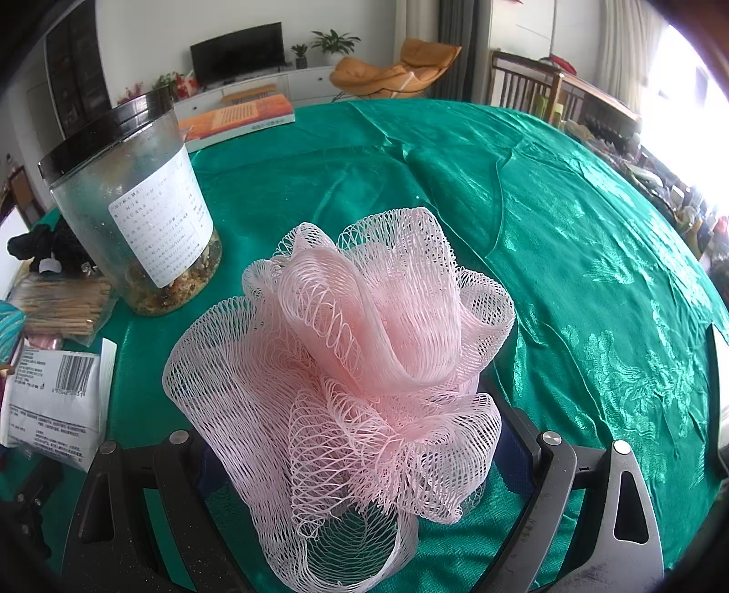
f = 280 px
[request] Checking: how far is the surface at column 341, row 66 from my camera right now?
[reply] 57.9 inches.
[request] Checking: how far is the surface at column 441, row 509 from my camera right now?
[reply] 2.4 inches.
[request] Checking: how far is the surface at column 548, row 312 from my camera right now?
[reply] 5.4 inches.
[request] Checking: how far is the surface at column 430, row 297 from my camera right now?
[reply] 3.1 inches.
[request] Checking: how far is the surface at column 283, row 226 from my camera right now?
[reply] 7.3 inches.
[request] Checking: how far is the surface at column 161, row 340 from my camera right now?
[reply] 5.2 inches.
